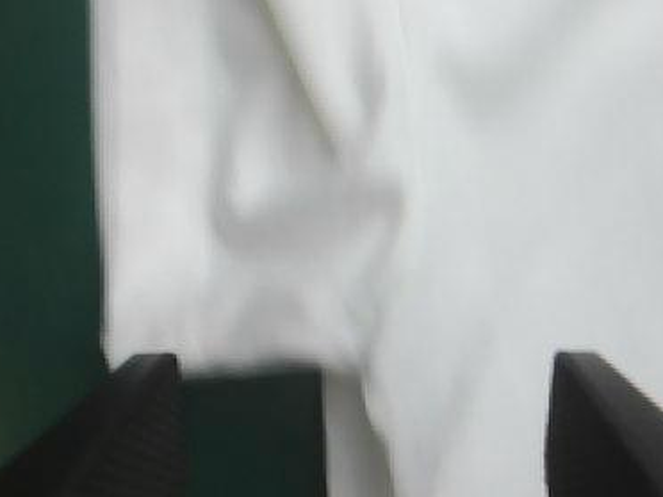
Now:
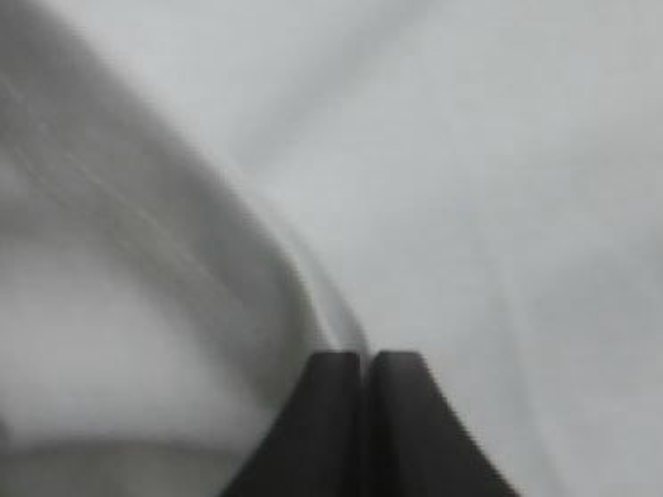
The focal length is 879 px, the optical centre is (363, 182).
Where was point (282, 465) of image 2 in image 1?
on the gripper
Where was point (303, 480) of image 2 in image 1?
on the gripper
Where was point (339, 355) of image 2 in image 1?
on the gripper
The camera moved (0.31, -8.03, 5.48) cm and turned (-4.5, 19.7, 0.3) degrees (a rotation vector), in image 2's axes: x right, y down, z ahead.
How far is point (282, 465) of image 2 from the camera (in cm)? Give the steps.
Same point in image 1: it moves with the camera, so can't triangulate
Depth ~ 8.6 cm
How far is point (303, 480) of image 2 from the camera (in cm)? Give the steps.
Same point in image 1: it moves with the camera, so can't triangulate
Depth ~ 8.3 cm
